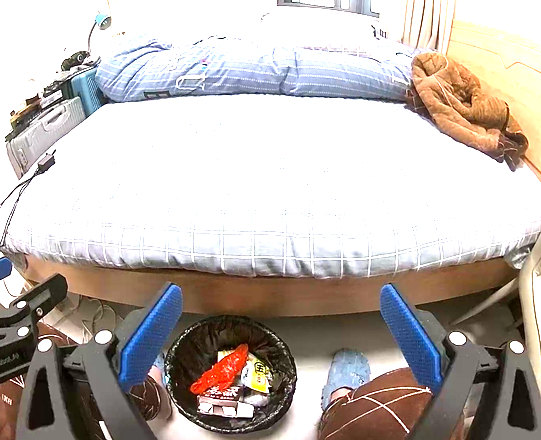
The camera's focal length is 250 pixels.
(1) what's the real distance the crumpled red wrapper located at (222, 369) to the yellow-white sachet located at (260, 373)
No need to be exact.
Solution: 11 cm
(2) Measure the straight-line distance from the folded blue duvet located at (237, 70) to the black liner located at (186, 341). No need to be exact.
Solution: 100 cm
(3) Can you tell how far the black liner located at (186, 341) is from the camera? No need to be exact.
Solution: 51 cm
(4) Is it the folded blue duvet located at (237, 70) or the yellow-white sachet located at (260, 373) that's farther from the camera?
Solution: the folded blue duvet
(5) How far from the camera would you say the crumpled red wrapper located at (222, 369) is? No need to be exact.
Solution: 53 cm
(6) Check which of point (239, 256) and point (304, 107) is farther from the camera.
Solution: point (304, 107)
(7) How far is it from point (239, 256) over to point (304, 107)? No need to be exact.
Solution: 72 cm
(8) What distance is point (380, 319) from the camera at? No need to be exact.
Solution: 75 cm
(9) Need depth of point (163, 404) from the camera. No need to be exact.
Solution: 52 cm
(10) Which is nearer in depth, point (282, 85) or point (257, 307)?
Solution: point (257, 307)
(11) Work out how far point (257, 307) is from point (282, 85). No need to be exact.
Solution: 89 cm
